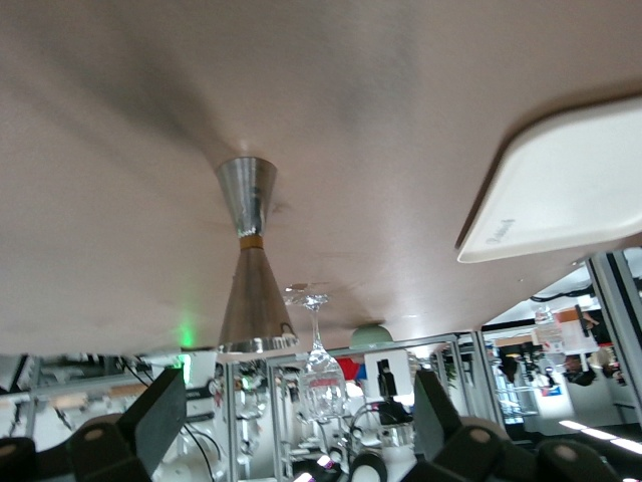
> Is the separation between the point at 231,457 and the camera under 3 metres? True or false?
true
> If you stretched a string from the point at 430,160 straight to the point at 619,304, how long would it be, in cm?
47 centimetres
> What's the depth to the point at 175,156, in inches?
9 inches
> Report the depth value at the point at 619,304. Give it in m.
0.55 metres
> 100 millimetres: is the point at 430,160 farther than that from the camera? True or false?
true
